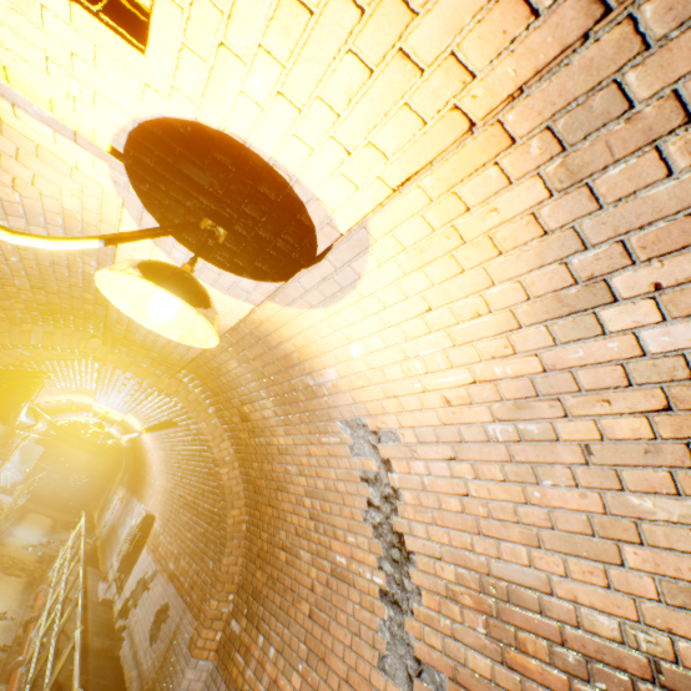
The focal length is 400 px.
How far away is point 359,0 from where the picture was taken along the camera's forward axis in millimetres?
850

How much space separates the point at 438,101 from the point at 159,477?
11.7 metres

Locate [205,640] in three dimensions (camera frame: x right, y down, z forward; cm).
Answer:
(-153, 319, 434)

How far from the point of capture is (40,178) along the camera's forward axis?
191 cm

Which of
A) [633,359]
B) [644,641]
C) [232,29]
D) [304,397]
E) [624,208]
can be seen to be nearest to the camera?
[232,29]

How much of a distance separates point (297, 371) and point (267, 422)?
114 cm

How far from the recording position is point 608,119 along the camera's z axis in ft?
3.16

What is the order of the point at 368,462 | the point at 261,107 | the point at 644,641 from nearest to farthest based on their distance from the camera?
the point at 261,107
the point at 644,641
the point at 368,462

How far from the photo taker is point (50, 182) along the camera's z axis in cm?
192

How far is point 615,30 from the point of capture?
85cm

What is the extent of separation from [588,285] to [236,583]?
4.91 m

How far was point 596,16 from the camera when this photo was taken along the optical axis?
0.76m

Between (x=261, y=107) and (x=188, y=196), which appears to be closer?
(x=261, y=107)

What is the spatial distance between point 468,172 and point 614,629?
170cm

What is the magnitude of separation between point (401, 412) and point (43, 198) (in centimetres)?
222

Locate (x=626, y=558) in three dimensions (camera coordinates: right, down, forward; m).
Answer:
(0.99, 0.75, 1.47)

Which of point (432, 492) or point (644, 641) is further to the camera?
point (432, 492)

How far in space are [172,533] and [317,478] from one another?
6094mm

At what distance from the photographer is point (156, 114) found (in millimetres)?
1294

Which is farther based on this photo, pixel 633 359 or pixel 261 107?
pixel 633 359

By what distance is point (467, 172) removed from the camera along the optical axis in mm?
1222

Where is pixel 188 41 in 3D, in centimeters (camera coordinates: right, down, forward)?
(-42, -82, 105)

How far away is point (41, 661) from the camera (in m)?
4.60
